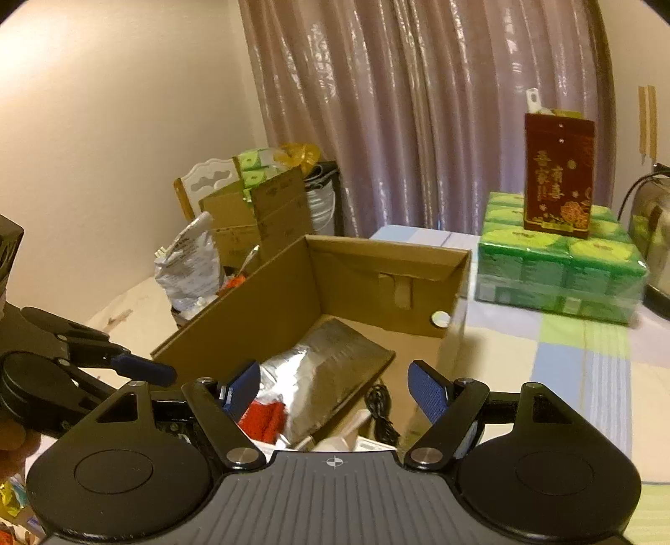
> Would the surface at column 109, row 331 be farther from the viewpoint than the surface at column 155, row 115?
nope
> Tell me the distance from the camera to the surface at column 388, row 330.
The surface at column 388, row 330 sits about 41.1 centimeters away.
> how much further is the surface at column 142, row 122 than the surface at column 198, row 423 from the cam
The surface at column 142, row 122 sits 110.7 centimeters further back.
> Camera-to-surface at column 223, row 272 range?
Depth: 109.6 centimeters.
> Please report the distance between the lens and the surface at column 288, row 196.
It's 122.2 centimeters away.
